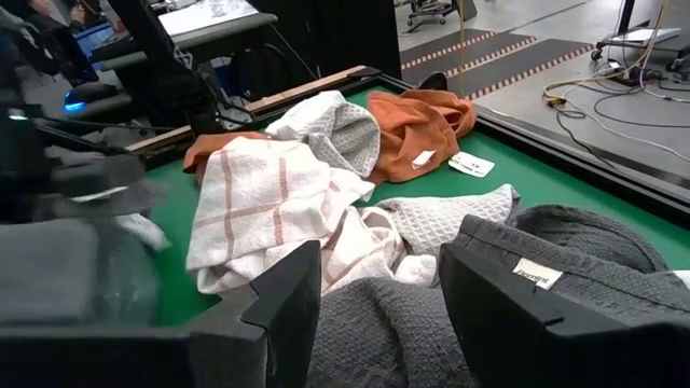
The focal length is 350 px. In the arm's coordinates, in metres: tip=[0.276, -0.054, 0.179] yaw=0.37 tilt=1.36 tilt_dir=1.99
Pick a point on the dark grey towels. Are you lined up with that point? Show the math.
Dark grey towels: at (389, 322)
Going straight down, the gripper lands at: (400, 331)
Gap right in the picture ≈ -0.004 m
Gap up in the picture ≈ 0.011 m
Picture right, in the arm's axes = (cos(yaw), sin(yaw)) = (cos(0.37), sin(0.37)) = (0.932, 0.362)
Picture up, in the arm's axes = (-sin(yaw), cos(yaw)) = (-0.362, 0.932)
Move = gap right · picture right + gap up · picture up = -0.004 · (0.932, 0.362) + 0.011 · (-0.362, 0.932) = (-0.008, 0.009) m
New position = tip + move = (0.276, -0.054) + (-0.008, 0.009) = (0.268, -0.045) m
Length of the move = √((-0.008)² + 0.009²) = 0.012 m
Lined up (within 0.02 m)? 0.012 < 0.02, so yes
